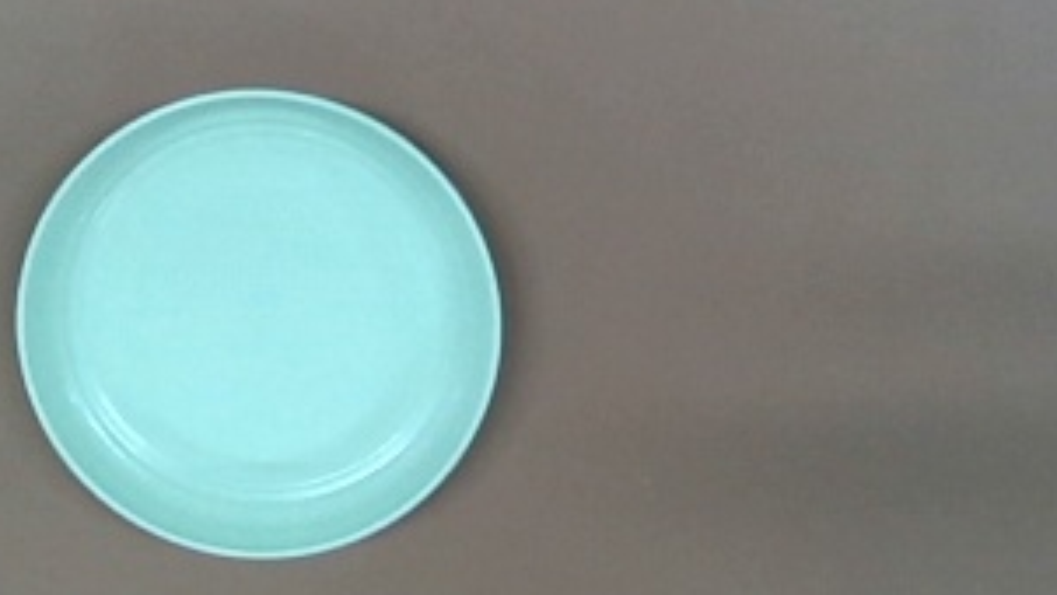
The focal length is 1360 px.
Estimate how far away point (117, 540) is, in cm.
59.6
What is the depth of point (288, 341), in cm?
57.6
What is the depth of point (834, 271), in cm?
57.5
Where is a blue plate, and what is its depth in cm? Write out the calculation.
Location: (257, 320)
Edge pixels: (19, 325), (498, 325)
Apparent size = 498 - 19 = 479 px
Actual size ≈ 19.7 cm
Distance = focal length × actual size / apparent size = 1360 × 19.7 / 479 = 55.9 cm
